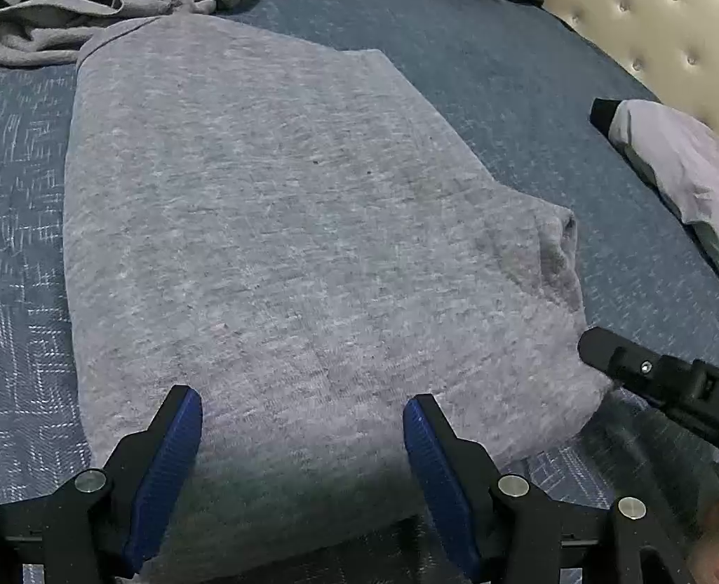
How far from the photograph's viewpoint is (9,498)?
0.342 ft

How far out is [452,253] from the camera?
0.182 meters

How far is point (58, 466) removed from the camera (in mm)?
119

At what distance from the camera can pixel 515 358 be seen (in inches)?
6.43

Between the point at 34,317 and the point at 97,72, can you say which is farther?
the point at 97,72

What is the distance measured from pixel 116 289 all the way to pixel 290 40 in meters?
0.214

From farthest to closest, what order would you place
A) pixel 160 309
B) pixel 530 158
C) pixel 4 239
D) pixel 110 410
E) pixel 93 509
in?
1. pixel 530 158
2. pixel 4 239
3. pixel 160 309
4. pixel 110 410
5. pixel 93 509

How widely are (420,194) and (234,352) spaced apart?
117 millimetres

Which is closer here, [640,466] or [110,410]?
[110,410]

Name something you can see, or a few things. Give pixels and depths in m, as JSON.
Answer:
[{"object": "heathered grey garment", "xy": [271, 241], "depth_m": 0.157}]

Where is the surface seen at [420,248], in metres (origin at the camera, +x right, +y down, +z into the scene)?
(0.026, -0.018, 0.178)

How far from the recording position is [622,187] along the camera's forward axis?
0.399 metres

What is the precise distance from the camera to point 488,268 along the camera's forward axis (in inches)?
7.20

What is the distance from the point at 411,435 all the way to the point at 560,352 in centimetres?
10.0

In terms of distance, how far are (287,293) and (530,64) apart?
1.981 feet

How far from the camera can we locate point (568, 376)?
0.557 feet

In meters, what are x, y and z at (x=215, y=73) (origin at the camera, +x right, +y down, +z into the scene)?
(-0.079, -0.126, 0.214)

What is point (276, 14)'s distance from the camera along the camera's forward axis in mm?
394
